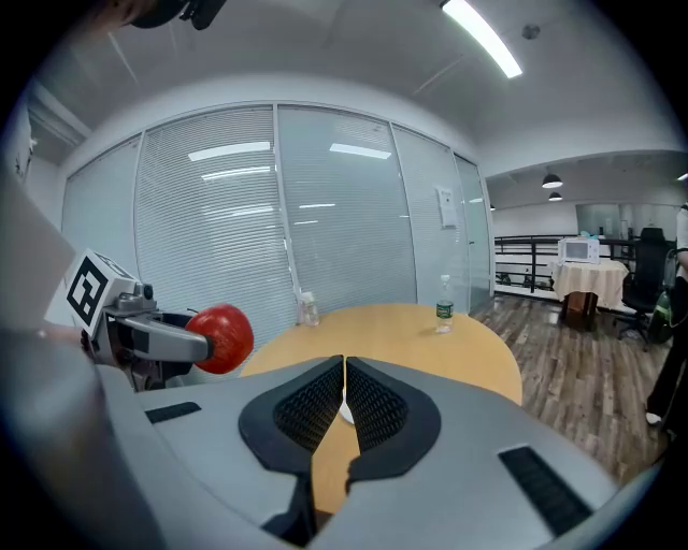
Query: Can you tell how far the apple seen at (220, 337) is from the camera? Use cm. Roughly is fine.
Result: Maybe 13 centimetres.
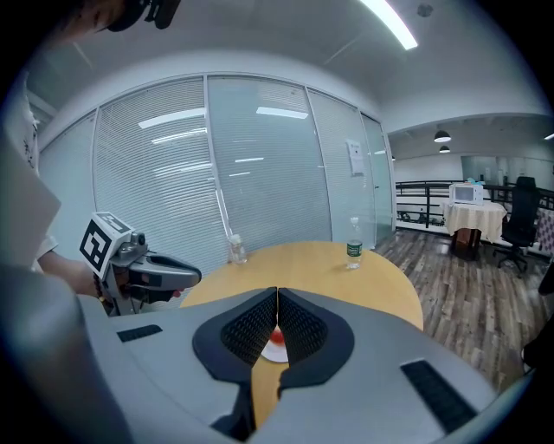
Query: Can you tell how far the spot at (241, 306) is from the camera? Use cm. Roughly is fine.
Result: Maybe 7 centimetres.
